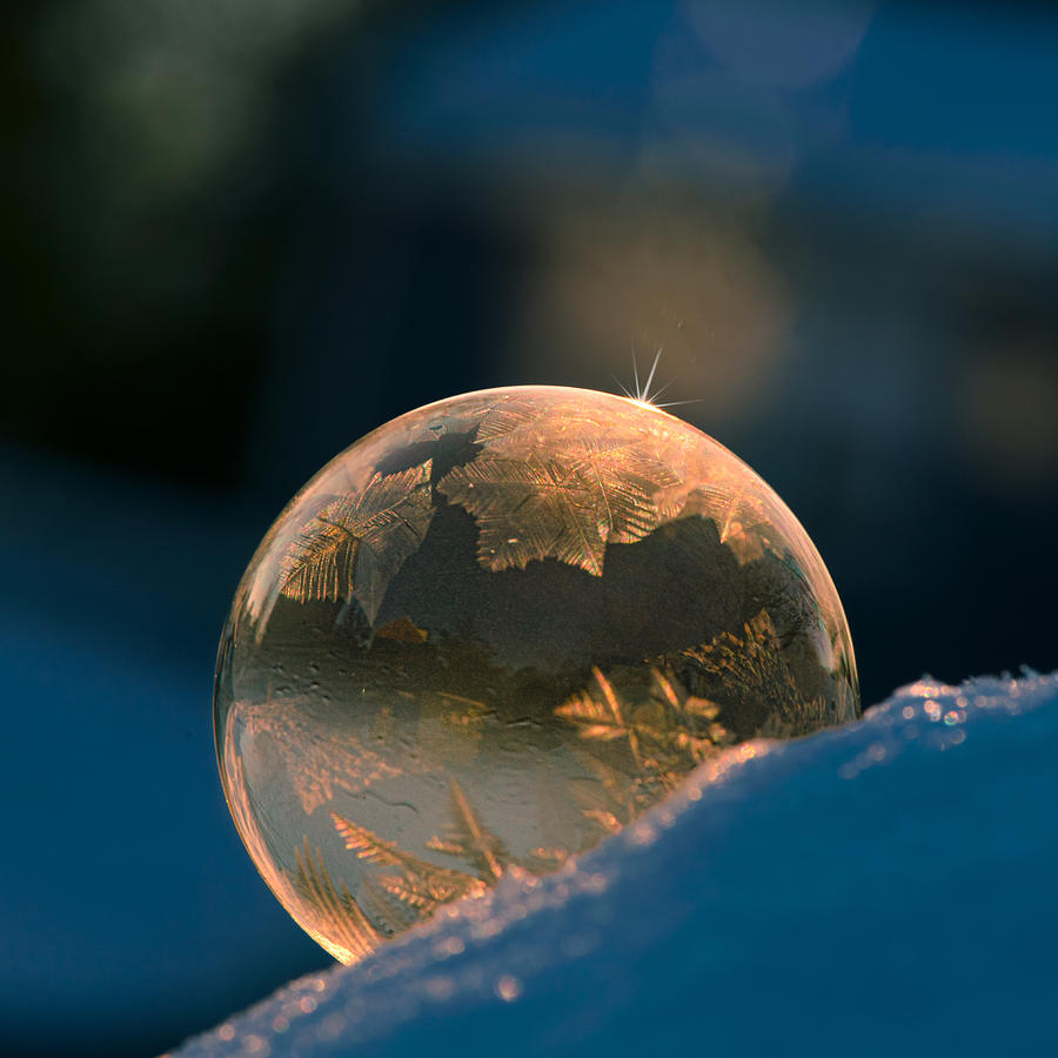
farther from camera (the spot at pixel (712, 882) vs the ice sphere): the ice sphere
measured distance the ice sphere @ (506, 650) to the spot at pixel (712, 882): 3 cm
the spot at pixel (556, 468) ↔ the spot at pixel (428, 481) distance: 1 cm
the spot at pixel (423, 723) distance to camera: 13 cm
